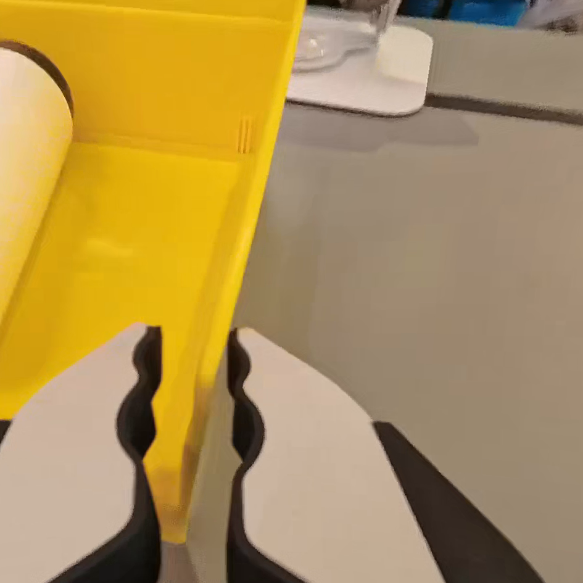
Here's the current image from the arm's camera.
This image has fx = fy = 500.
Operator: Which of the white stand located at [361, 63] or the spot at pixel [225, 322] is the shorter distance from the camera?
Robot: spot at pixel [225, 322]
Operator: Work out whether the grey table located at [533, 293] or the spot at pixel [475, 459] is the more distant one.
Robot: grey table located at [533, 293]
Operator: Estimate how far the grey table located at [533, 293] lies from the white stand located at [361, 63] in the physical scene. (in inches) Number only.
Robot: 10.8
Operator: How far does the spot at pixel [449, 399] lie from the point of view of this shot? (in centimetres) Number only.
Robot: 24.1
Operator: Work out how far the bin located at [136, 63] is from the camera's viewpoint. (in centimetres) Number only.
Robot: 31.5
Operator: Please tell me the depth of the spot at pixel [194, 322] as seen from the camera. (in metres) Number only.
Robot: 0.247
